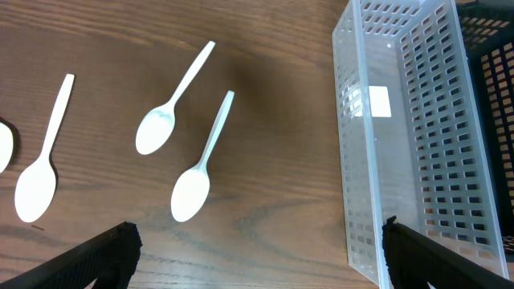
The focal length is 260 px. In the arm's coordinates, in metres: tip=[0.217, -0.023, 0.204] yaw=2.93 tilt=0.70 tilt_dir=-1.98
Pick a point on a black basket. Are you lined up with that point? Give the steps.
Black basket: at (486, 19)
Going straight down, the gripper lands at: (227, 215)
Gap right in the picture ≈ 0.328 m
Gap up in the picture ≈ 0.255 m
Picture right, in the arm's axes = (cos(yaw), sin(yaw)) = (cos(2.93), sin(2.93)) = (-0.978, 0.210)
Picture up, in the arm's axes = (-sin(yaw), cos(yaw)) = (-0.210, -0.978)
Move = gap right × picture right + gap up × picture up = 0.328 × (-0.978, 0.210) + 0.255 × (-0.210, -0.978) = (-0.374, -0.181) m
New position = tip + move = (0.217, -0.023) + (-0.374, -0.181) = (-0.157, -0.204) m
Length of the move = √((-0.374)² + (-0.181)²) = 0.415 m
Lined up (within 0.02 m)? 0.415 ≥ 0.02, so no
